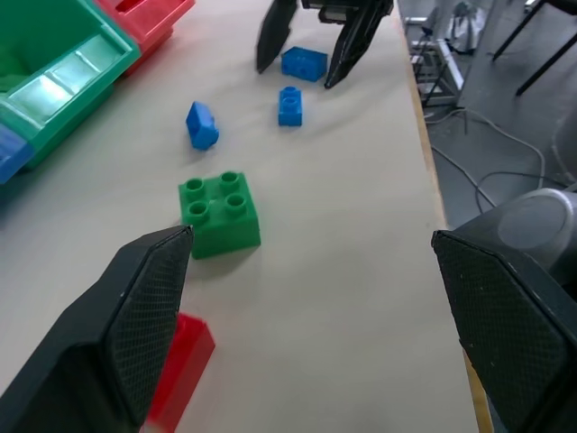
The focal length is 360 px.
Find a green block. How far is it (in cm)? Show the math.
Pixel: (217, 205)
Edges: (210, 178), (227, 252)
Span in pixels = sqrt((227 - 210)^2 + (252 - 178)^2) = 76 px
Physical span: about 3.8 cm
Distance from the camera = focal length * physical span / span in pixels = 360 * 3.8 / 76 = 18.0 cm
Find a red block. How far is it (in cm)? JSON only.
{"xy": [193, 345], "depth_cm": 11.8}
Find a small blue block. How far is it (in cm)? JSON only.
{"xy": [203, 131], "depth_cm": 21.7}
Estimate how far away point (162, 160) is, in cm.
21.8
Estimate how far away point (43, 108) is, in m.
0.194
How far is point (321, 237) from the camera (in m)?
0.171
